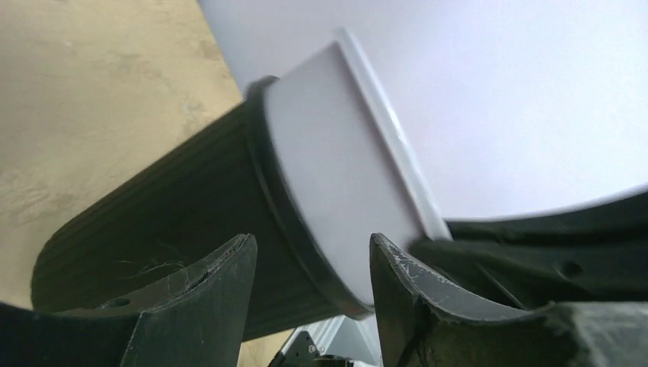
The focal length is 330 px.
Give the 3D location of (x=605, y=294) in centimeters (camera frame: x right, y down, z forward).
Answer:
(12.0, 4.7, 14.1)

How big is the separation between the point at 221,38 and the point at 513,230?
71.4cm

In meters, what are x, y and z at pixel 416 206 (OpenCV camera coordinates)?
(0.051, 0.012, 0.192)

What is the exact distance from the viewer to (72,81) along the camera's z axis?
1.381 feet

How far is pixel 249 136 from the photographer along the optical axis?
220 mm

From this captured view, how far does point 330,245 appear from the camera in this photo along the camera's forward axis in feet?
0.707

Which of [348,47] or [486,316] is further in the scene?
[348,47]

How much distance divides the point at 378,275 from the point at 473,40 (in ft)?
1.749

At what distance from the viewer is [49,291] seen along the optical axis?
306mm

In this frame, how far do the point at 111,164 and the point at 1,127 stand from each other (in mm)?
110

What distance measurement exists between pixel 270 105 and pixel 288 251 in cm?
9.9

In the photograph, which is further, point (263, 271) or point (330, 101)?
point (263, 271)

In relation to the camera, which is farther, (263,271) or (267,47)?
(267,47)

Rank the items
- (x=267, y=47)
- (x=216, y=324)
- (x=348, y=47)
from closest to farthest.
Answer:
(x=216, y=324) < (x=348, y=47) < (x=267, y=47)

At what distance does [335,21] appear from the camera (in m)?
0.605

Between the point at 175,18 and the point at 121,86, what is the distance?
0.674 feet

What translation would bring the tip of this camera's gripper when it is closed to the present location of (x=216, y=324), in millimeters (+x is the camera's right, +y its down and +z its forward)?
(-25, 16, -54)

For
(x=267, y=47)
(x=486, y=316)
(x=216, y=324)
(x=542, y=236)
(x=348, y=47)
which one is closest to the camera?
(x=486, y=316)

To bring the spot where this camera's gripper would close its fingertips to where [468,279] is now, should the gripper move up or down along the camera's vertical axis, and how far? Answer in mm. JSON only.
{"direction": "down", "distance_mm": 30}

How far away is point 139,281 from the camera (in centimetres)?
26.0

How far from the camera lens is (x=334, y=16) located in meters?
0.603

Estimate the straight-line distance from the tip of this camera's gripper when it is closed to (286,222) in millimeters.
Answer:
69

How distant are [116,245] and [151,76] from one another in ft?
1.162

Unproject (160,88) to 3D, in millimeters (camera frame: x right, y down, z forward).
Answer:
(-272, -159, 528)

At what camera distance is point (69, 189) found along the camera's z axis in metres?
0.385

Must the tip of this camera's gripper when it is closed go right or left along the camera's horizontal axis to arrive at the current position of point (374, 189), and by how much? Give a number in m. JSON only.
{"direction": "right", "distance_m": 0.035}

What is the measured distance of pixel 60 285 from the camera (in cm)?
29.9
